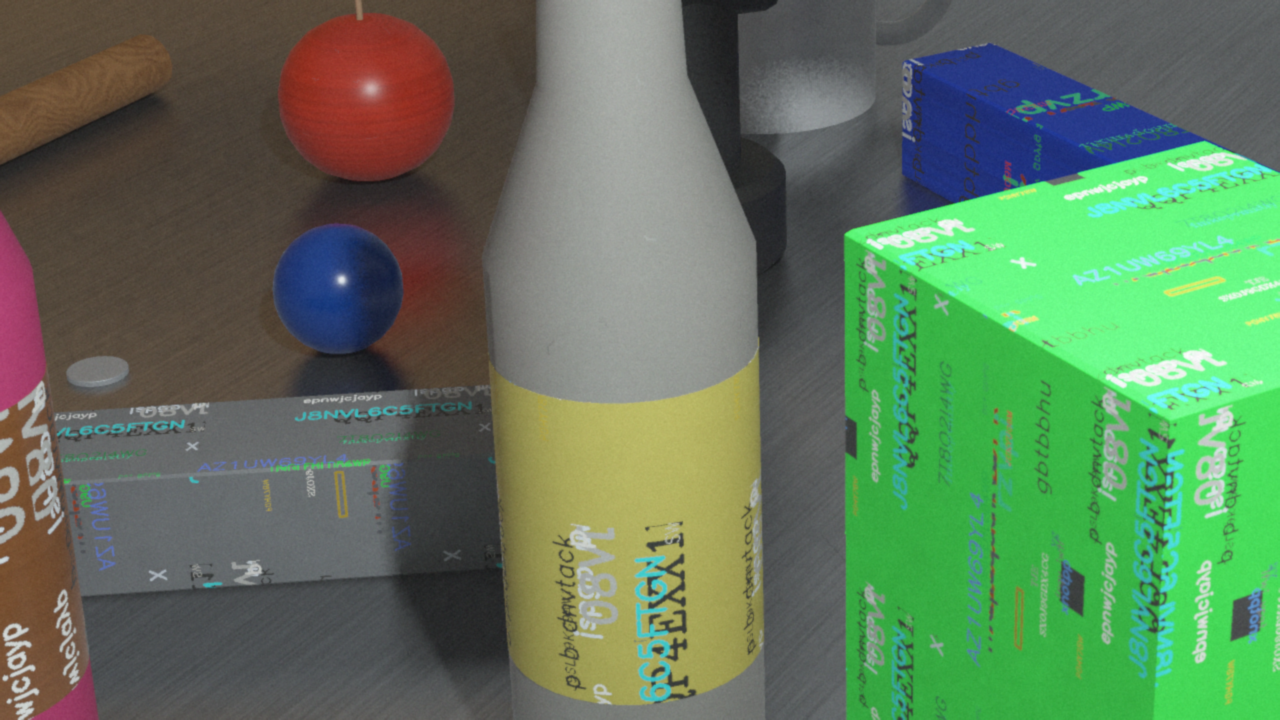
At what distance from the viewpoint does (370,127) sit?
962 mm

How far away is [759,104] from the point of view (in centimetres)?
102.4

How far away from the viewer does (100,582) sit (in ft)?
2.321

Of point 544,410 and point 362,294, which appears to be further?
point 362,294

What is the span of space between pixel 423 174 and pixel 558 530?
458 millimetres

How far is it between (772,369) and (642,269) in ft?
0.975

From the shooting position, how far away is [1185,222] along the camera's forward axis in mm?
380

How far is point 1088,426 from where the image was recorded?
339 millimetres

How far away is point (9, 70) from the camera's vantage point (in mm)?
1140

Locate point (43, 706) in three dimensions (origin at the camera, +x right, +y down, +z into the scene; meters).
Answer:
(-0.135, 0.078, 0.581)

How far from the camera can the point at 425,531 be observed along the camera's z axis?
708mm

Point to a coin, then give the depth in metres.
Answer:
(97,371), 0.840 metres

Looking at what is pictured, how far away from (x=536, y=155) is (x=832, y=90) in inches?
19.83

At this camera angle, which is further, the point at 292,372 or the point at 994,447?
the point at 292,372

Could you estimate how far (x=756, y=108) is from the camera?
102.5cm

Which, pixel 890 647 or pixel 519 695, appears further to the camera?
pixel 519 695

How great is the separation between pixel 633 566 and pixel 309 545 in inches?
6.77

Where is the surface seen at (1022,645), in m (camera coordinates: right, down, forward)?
(0.055, 0.041, 0.366)
